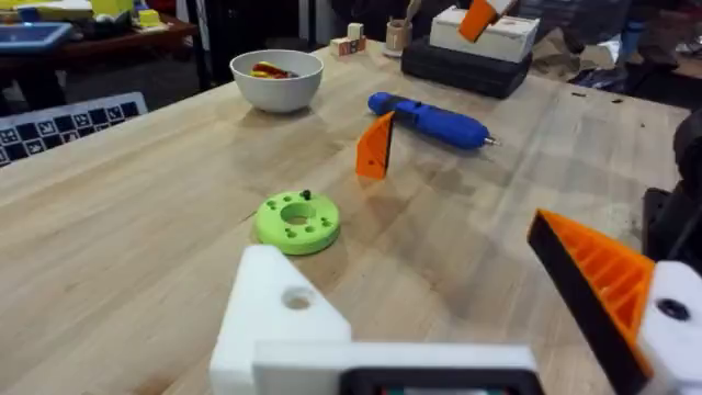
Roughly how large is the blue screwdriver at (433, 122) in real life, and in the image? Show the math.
True span ≈ 22.1 cm
Opposite edges: (368, 100), (499, 144)
Span in the image = √((499 − 368)² + (144 − 100)²) = 138 px
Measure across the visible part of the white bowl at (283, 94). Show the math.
True span ≈ 12.8 cm
Opposite edges: (236, 81), (319, 81)
Span in the image = 319 − 236 = 83 px
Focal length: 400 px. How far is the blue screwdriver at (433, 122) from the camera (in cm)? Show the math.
Depth = focal length × true span / span in the image = 400 × 22.1 / 138 = 64.1 cm
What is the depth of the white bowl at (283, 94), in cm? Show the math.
Depth = focal length × true span / span in the image = 400 × 12.8 / 83 = 61.7 cm
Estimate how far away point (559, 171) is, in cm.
56.1
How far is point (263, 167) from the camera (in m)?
0.533
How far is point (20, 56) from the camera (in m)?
1.124
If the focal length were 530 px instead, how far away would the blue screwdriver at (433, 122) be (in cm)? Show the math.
Depth = focal length × true span / span in the image = 530 × 22.1 / 138 = 84.9 cm
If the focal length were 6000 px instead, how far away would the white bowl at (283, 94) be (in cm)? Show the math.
Depth = focal length × true span / span in the image = 6000 × 12.8 / 83 = 925.3 cm
